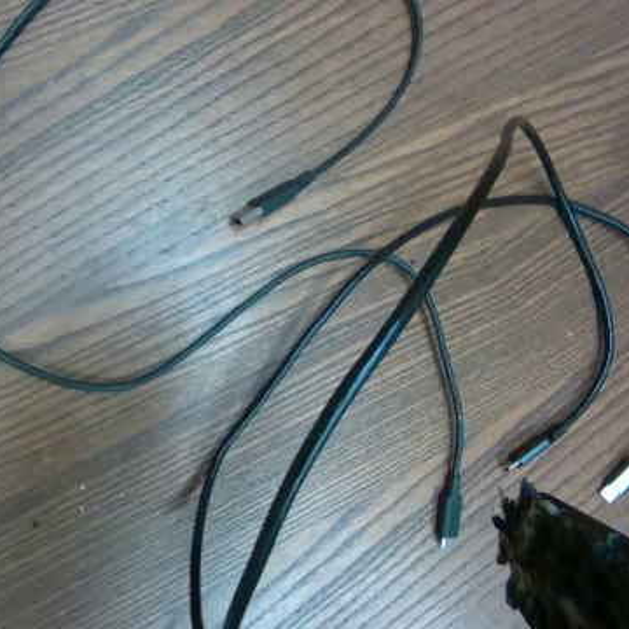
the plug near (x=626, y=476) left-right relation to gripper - right
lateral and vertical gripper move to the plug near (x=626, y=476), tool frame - right by 0.224 m, down by 0.158 m
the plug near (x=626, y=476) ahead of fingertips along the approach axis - 0.185 m
